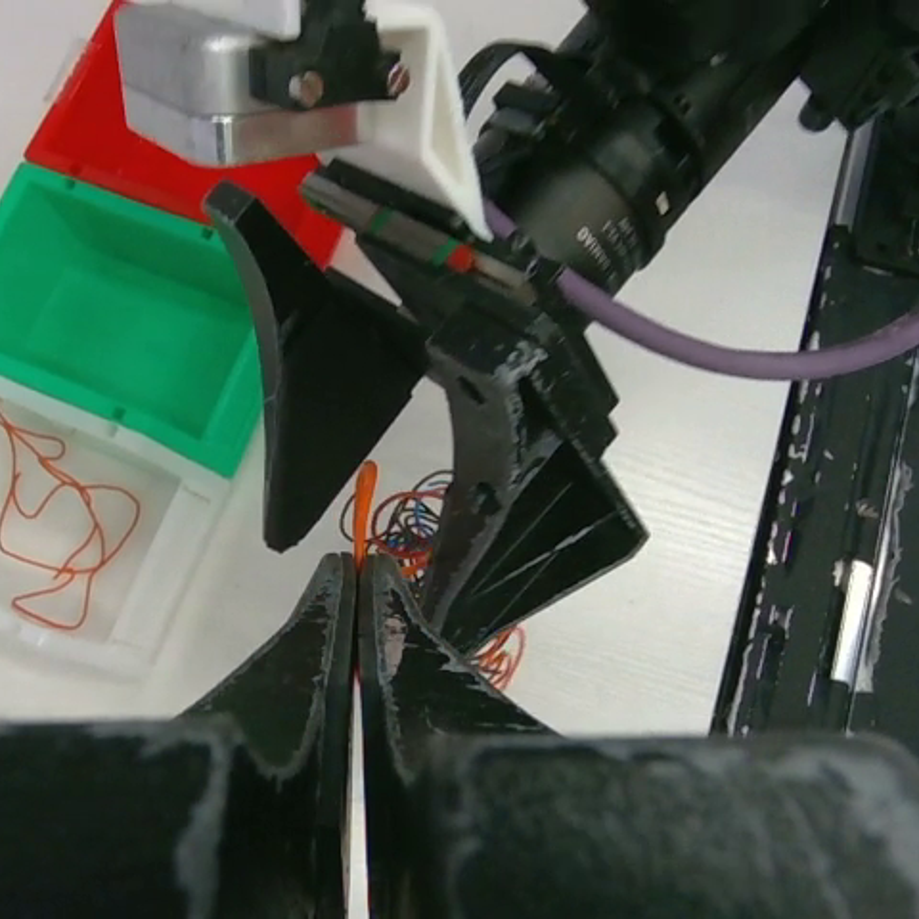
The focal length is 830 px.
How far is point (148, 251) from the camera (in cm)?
50.2
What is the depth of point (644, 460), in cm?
49.8
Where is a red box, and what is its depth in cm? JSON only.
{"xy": [89, 148], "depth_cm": 51.4}
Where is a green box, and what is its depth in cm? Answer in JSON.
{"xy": [94, 307], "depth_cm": 53.6}
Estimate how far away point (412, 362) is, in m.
0.279
